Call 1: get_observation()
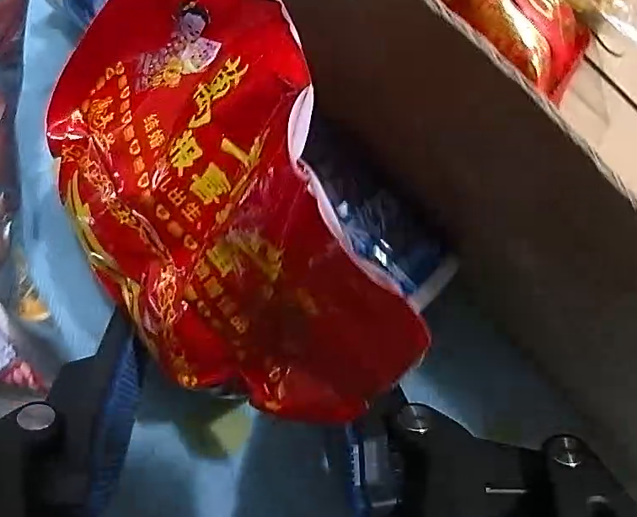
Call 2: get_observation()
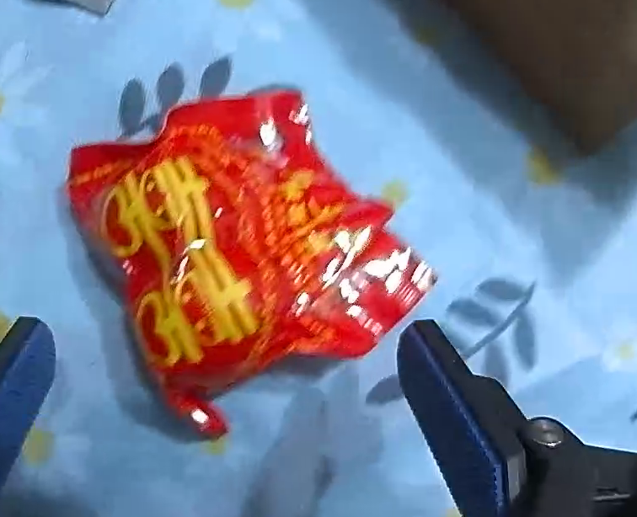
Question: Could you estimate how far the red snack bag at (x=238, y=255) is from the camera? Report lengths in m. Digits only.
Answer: 0.123

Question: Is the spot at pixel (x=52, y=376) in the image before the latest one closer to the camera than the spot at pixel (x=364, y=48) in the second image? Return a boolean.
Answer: true

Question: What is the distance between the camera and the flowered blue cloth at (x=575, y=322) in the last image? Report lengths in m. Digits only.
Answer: 0.173

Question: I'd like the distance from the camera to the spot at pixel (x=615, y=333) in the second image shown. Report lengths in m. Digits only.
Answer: 0.175

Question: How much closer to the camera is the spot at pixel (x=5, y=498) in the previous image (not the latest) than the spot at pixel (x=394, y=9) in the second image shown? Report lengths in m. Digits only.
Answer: 0.128

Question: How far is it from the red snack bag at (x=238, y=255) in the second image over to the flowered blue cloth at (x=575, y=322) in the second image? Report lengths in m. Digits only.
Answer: 0.127

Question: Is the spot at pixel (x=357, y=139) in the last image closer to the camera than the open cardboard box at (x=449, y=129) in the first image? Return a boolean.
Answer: false

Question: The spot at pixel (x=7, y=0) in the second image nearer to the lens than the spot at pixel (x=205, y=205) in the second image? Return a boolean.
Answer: false

